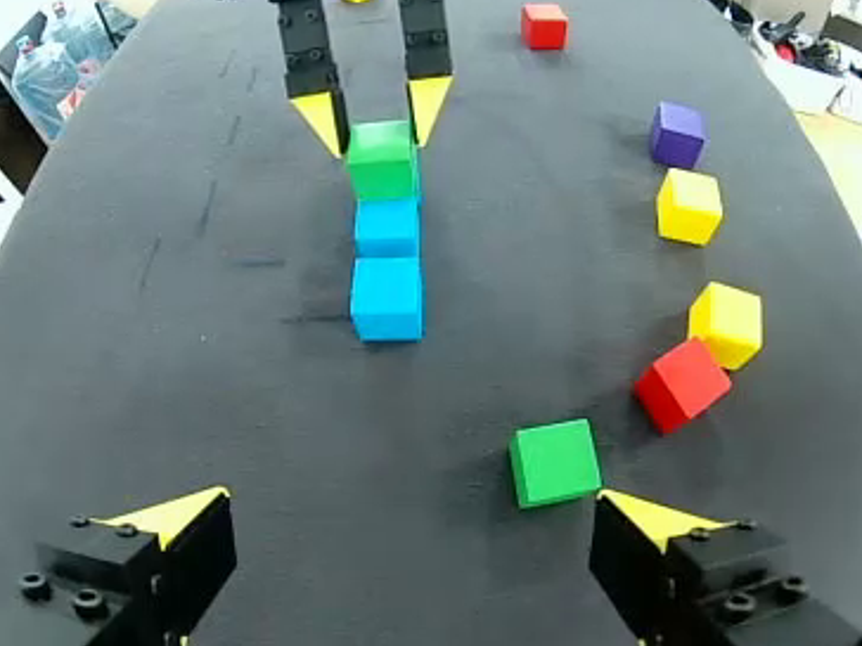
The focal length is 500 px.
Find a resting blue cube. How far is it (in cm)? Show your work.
Position in the image: (384, 282)
Endpoints: (387, 259), (387, 339)
Size in the image = 339 - 259 = 80 px
Real size ≈ 3.8 cm
Distance from the camera = focal length * real size / size in the image = 500 * 3.8 / 80 = 23.8 cm
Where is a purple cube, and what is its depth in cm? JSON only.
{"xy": [680, 126], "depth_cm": 26.5}
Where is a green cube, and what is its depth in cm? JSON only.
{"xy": [555, 457], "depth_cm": 18.6}
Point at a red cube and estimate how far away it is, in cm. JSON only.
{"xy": [685, 382], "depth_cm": 19.3}
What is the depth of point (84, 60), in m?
1.55
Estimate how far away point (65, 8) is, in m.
1.48
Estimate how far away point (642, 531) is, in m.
0.08
